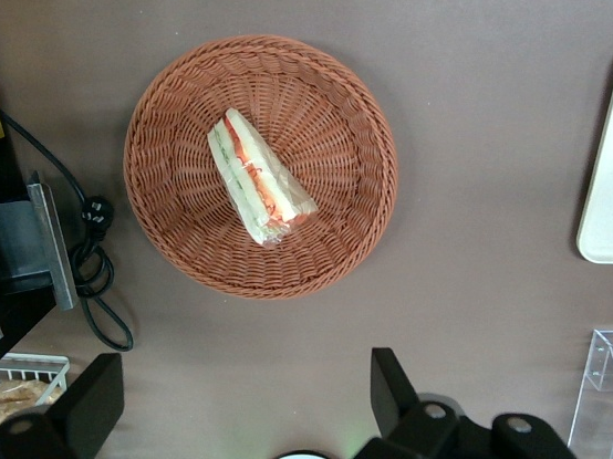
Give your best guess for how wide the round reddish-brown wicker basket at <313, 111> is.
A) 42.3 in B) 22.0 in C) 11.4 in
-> C) 11.4 in
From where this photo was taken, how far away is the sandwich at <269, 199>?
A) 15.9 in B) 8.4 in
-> A) 15.9 in
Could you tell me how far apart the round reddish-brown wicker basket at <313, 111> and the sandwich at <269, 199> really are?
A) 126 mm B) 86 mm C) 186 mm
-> A) 126 mm
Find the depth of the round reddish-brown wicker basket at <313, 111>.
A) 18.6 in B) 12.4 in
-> A) 18.6 in
